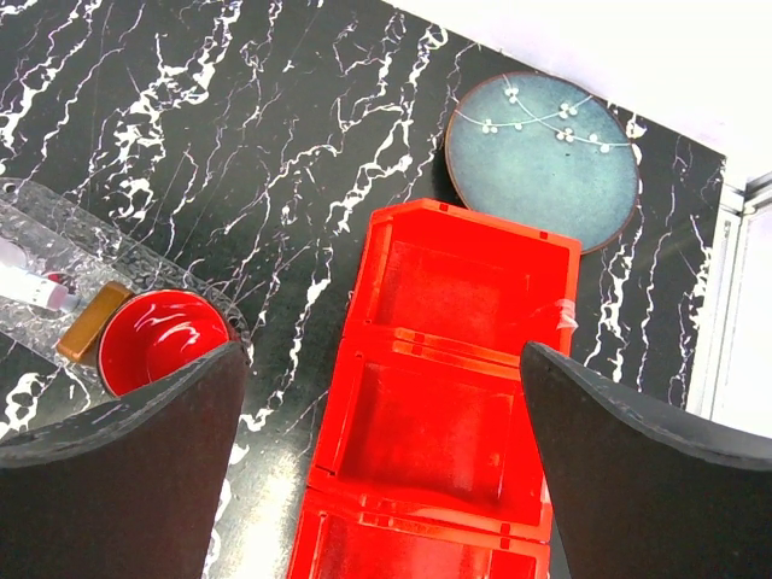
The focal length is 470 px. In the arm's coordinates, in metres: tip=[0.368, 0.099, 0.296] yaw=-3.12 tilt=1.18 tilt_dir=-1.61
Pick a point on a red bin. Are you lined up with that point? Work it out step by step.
Red bin: pixel (439, 416)
Spot straight below the gripper: (343, 410)
Offset right in the picture: about 0.089 m
Offset up in the picture: about -0.002 m
Picture right, in the arm's axes = (cos(yaw), sin(yaw)) = (cos(-3.12), sin(-3.12)) = (-1.000, -0.022)
Picture up, in the arm's axes = (-sin(yaw), cos(yaw)) = (0.022, -1.000)
Move = offset right * picture right + offset up * picture up = 0.089 * (-1.000, -0.022) + (-0.002) * (0.022, -1.000) = (-0.089, 0.000) m
Goal = tip + move = (0.368, 0.099) + (-0.089, 0.000) = (0.279, 0.099) m
Distance to move = sqrt((-0.089)^2 + 0.000^2) = 0.089 m
Lined up (within 0.02 m)? 0.089 >= 0.02, so no
